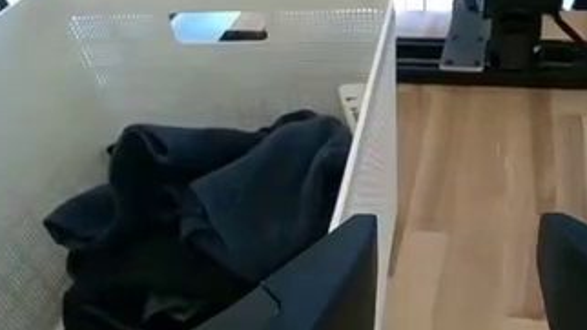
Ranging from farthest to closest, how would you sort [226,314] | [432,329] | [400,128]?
[400,128]
[432,329]
[226,314]

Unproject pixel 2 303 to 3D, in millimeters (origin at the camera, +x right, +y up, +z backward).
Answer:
(-201, -97, -456)

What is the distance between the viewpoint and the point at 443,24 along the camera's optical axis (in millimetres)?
771

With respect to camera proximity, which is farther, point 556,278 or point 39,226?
point 39,226

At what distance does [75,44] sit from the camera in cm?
52.6

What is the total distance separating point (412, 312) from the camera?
0.467 meters

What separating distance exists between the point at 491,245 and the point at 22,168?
1.246ft

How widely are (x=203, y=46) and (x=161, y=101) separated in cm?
7.2

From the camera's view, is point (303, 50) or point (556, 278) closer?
point (556, 278)

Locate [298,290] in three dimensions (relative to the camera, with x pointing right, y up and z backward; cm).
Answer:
(0.1, -1.6, -7.6)

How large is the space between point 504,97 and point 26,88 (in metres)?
0.470

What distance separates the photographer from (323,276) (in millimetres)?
80

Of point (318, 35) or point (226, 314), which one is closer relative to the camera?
point (226, 314)

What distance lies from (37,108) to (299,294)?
47.2 cm

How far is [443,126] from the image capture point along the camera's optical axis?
24.89 inches

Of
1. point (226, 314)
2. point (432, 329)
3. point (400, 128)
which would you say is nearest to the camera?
point (226, 314)

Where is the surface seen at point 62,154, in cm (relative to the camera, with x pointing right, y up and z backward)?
(-18.6, 1.0, -52.1)

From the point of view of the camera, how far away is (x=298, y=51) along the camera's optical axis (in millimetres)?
473

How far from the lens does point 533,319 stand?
436 millimetres

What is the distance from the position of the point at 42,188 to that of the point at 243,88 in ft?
0.570

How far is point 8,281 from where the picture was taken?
1.518 feet

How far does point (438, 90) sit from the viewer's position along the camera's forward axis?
0.683m

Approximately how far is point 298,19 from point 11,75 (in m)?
0.218
